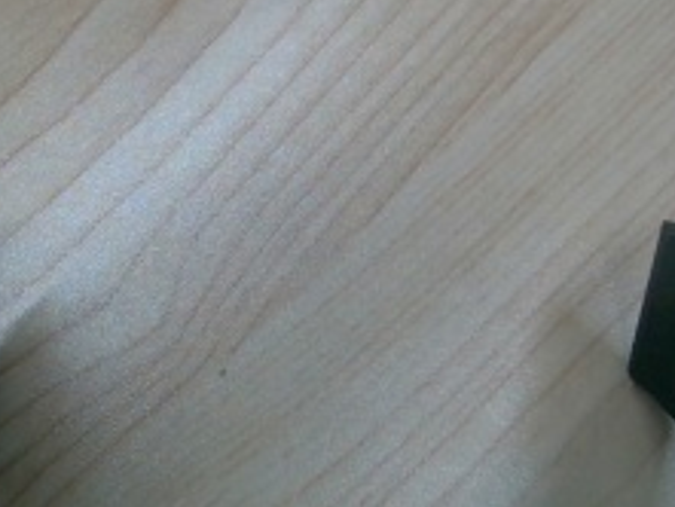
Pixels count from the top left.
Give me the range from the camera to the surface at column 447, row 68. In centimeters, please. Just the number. 12.8
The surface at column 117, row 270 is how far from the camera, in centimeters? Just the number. 10.5
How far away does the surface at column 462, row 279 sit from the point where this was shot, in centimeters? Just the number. 11.1
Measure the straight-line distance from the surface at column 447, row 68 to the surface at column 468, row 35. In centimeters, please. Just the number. 1.0
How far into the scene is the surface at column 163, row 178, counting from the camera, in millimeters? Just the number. 112
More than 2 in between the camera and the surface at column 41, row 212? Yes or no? Yes
